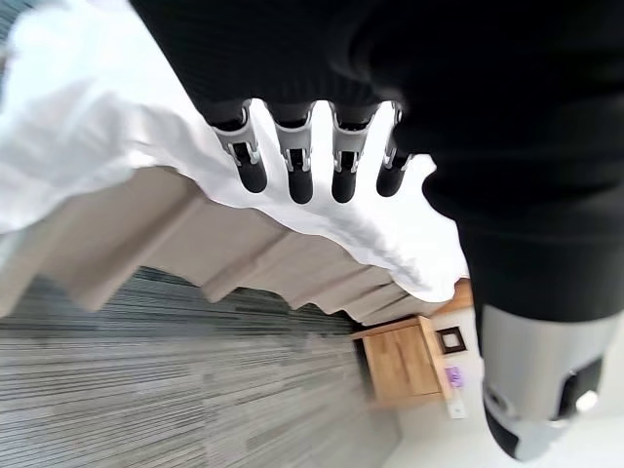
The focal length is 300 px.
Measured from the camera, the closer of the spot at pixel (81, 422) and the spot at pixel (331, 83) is the spot at pixel (331, 83).
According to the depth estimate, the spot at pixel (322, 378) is 121 cm from the camera.
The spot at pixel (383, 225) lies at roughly 49 cm from the camera.
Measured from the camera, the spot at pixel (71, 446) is 50 cm away.
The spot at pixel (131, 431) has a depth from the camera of 58 cm.
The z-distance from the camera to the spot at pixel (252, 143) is 13 cm.
